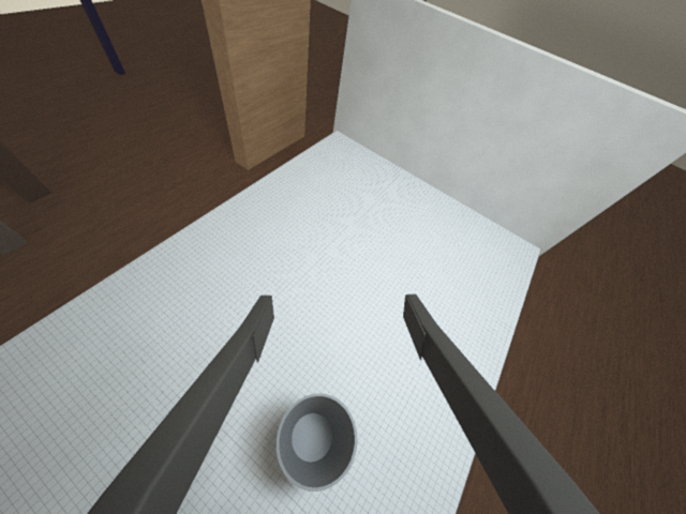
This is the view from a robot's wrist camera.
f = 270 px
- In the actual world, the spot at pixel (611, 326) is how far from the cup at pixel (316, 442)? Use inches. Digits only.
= 87.2
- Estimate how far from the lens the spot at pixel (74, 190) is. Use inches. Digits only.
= 63.8
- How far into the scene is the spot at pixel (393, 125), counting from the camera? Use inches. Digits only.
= 26.6
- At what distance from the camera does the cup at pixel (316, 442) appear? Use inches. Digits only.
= 14.6
